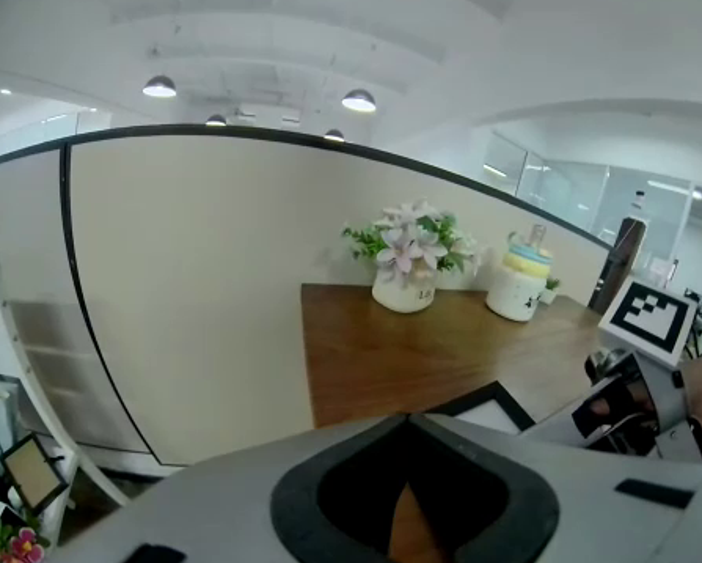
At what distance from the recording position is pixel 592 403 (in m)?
0.095

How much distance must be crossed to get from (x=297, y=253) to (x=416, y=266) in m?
0.228

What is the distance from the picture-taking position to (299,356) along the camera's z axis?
1.758 feet

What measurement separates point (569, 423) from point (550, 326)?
46.9 centimetres

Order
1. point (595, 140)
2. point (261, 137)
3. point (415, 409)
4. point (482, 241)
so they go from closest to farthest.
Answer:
point (415, 409) → point (261, 137) → point (482, 241) → point (595, 140)

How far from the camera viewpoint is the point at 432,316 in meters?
0.412

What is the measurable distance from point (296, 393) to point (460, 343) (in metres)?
0.441

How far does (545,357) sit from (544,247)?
471 millimetres

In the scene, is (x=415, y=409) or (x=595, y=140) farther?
(x=595, y=140)

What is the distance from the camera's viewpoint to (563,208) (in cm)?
278.8

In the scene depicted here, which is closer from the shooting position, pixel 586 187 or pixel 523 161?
pixel 586 187

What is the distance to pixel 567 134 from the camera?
7.701ft

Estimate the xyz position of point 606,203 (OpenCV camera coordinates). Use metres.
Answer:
(3.551, -1.235, 2.103)

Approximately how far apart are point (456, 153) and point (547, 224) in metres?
3.001

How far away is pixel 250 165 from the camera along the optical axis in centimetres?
38.6

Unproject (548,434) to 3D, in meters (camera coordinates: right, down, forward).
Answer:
(0.128, 0.104, 0.104)

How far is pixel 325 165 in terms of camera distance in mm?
411

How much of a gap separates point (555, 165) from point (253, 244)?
4699mm

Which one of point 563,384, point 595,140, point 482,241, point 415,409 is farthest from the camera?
point 595,140

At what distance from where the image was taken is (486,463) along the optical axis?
51 mm

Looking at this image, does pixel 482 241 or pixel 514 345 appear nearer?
pixel 514 345

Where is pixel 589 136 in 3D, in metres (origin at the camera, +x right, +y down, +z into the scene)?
(3.354, -2.301, 2.105)

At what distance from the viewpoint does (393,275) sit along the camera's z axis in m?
0.393
